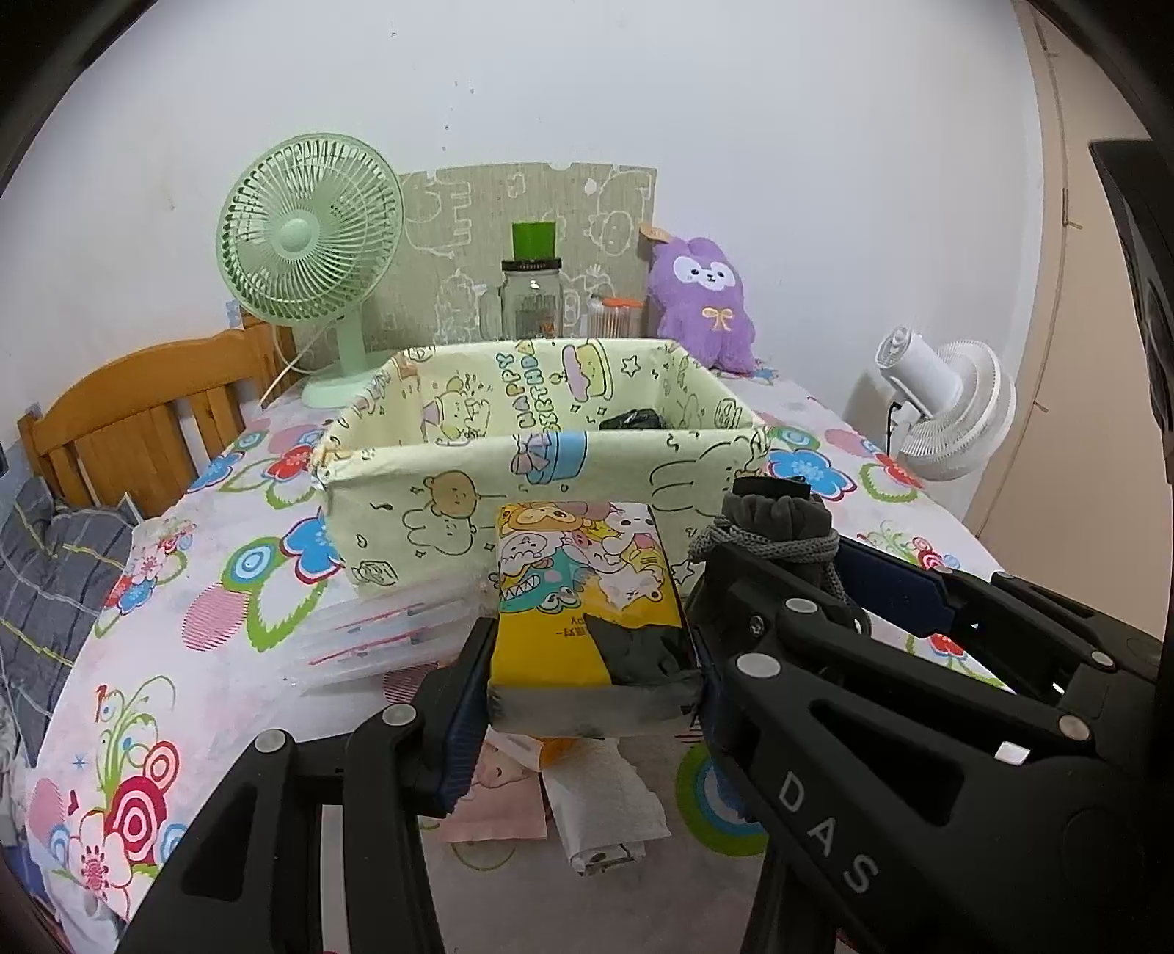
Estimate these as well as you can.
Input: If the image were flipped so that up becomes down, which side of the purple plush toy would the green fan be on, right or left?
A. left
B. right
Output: A
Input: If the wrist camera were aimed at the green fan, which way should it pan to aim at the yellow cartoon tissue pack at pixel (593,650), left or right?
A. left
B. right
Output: B
